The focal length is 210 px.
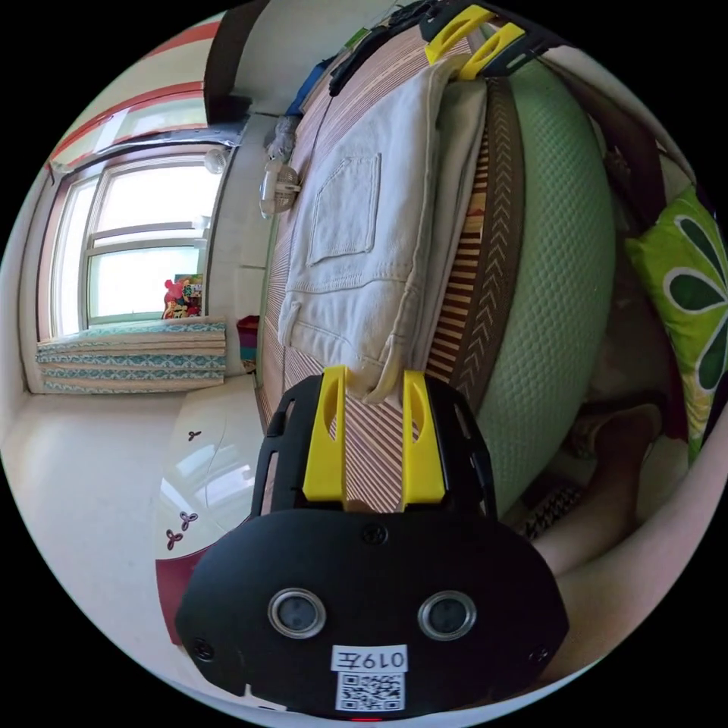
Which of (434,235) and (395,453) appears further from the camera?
(395,453)

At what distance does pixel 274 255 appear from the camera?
138.5cm

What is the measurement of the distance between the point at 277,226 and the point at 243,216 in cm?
60.6

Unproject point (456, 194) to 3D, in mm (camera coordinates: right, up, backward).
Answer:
(86, 170, -157)

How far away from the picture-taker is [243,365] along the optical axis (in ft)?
7.216

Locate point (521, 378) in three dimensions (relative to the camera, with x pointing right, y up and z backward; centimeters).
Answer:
(13.9, -0.9, -16.5)

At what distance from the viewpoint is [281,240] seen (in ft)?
3.790

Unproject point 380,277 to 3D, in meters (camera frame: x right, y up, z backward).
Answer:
(0.011, 0.088, -0.197)

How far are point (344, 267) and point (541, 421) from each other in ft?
0.979

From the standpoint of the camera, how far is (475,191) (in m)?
0.169

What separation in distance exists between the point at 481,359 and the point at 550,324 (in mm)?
76

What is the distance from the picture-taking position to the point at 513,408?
0.566 feet

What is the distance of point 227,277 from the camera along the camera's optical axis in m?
1.764

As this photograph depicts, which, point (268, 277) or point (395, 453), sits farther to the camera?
point (268, 277)

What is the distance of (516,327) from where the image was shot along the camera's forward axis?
165mm

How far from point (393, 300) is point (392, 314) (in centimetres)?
1.3

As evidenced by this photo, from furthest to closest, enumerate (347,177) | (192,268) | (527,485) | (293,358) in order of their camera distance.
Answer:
(192,268) > (293,358) > (347,177) > (527,485)

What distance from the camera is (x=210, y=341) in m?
1.828

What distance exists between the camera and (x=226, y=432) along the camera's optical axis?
53.32 inches

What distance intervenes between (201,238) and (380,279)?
2649 millimetres

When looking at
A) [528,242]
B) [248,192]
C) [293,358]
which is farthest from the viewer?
[248,192]

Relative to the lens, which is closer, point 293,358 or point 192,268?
point 293,358

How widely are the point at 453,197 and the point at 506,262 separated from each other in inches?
3.20
